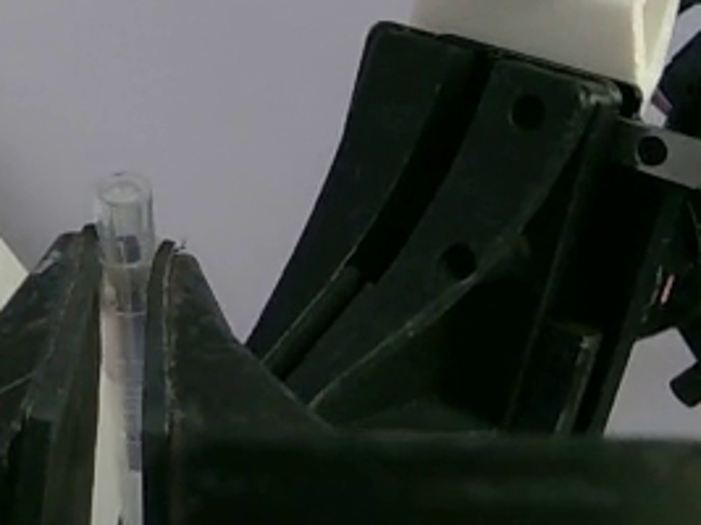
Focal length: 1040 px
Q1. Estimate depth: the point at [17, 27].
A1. 78.8cm

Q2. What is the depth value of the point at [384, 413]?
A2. 21.5cm

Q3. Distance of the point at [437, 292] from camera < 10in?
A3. yes

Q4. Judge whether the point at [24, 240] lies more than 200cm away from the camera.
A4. no

